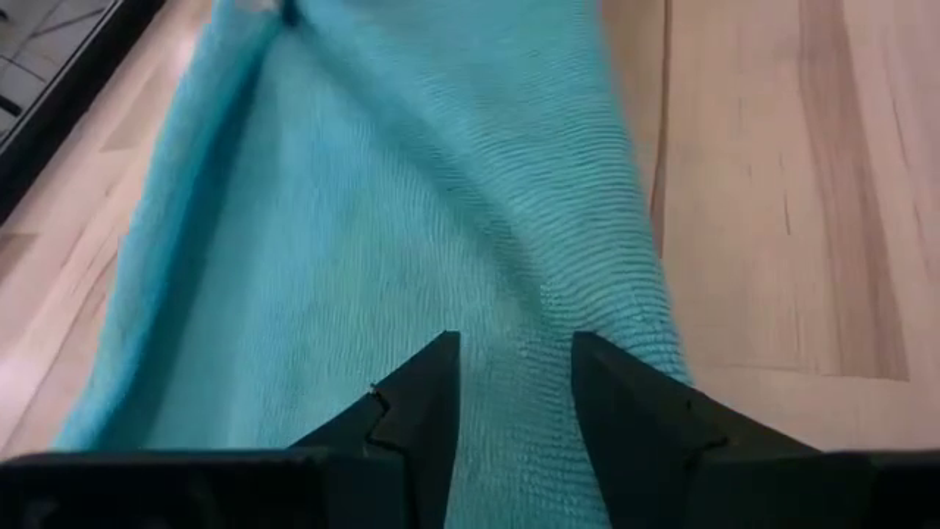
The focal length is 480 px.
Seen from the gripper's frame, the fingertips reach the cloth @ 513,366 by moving 1 mm to the left, 5 mm down and 1 mm forward.
